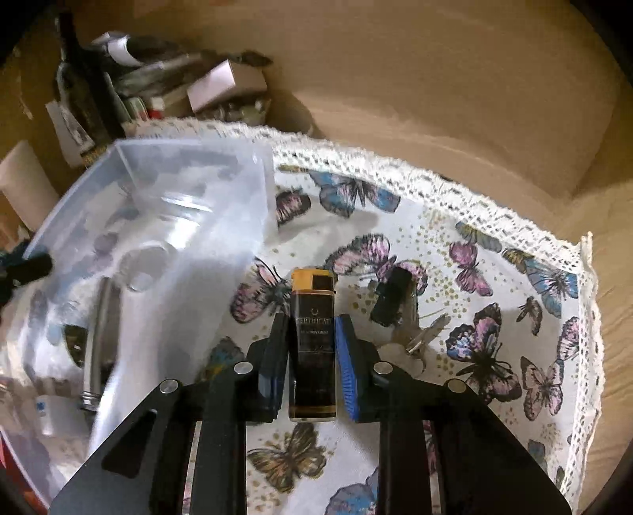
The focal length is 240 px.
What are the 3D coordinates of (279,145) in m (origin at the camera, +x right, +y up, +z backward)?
(-0.031, 0.116, -0.222)

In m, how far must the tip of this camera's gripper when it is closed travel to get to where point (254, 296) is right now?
0.049

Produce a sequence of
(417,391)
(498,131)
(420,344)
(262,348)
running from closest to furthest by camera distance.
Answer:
1. (417,391)
2. (262,348)
3. (420,344)
4. (498,131)

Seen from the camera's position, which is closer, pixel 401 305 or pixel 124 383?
pixel 124 383

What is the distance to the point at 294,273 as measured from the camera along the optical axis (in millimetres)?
130

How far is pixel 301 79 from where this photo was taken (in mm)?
236

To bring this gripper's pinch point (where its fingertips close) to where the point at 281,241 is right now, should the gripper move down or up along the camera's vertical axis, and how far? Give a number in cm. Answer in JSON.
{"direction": "up", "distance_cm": 5.3}

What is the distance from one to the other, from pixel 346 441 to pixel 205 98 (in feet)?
1.108

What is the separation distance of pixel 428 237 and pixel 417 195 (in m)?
0.048

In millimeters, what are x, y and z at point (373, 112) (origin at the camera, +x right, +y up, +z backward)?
(74, 175, -240)

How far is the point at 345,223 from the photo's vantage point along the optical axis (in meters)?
0.196

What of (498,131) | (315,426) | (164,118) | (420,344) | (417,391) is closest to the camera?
(417,391)

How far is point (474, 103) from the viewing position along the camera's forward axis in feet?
0.576

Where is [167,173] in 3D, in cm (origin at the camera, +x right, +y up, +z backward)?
(-12.0, 7.5, -17.1)

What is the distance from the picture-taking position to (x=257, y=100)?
23.8cm

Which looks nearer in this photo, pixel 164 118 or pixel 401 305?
pixel 401 305

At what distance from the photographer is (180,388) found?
6.5 centimetres

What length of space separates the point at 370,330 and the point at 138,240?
0.205 metres

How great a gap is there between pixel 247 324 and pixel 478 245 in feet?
0.673

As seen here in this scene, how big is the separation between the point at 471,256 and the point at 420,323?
85 millimetres

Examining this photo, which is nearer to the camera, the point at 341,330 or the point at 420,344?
the point at 341,330

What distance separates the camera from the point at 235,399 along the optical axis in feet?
0.203

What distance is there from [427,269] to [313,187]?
0.119 metres

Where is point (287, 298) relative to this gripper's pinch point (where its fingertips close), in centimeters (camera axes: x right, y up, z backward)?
(-1.6, 1.4, -2.6)

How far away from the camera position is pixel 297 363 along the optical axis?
0.106 meters

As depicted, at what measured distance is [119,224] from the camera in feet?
0.631

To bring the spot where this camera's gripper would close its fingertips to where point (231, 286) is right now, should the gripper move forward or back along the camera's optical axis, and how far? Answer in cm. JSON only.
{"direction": "forward", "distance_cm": 3.2}
